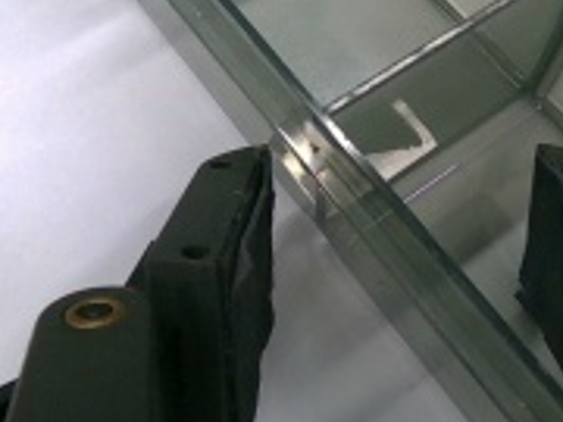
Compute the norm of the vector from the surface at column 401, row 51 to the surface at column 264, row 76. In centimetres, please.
about 5.5 centimetres

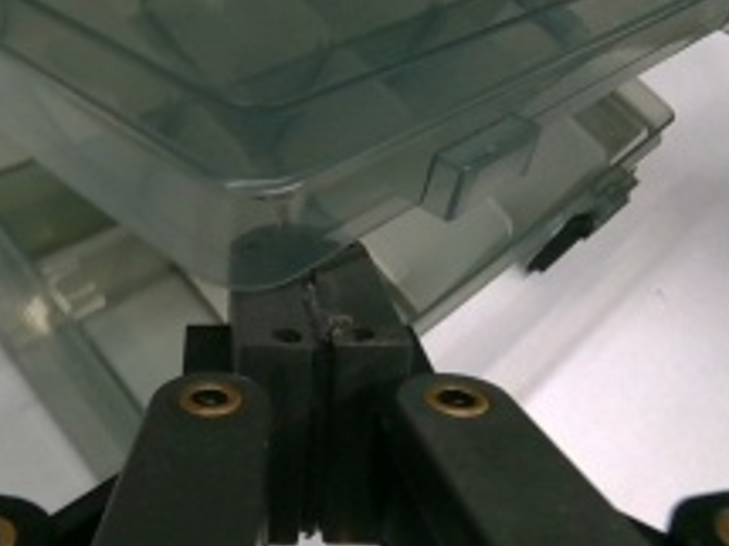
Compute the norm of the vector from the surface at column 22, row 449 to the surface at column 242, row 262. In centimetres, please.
about 8.5 centimetres

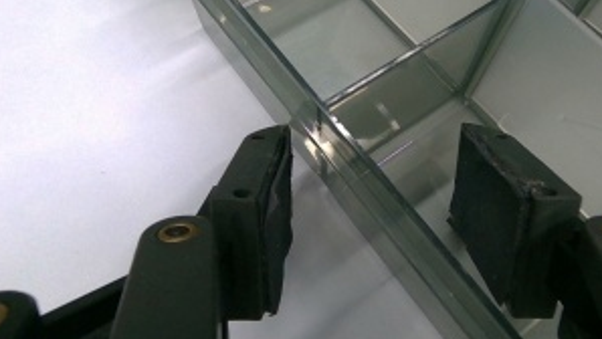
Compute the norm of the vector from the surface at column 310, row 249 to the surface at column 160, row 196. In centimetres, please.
about 4.0 centimetres

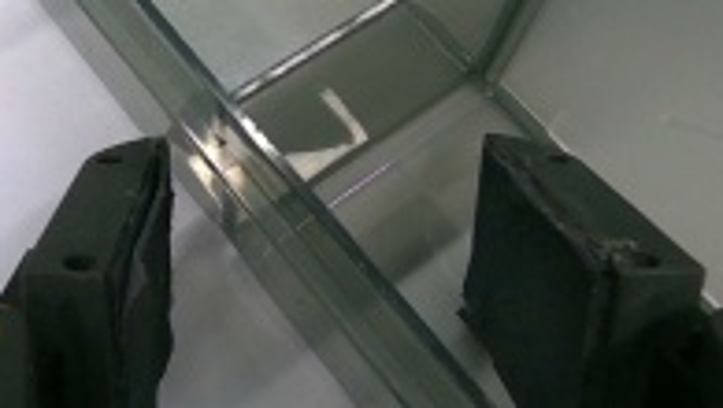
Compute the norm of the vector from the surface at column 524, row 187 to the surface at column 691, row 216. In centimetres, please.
about 3.6 centimetres

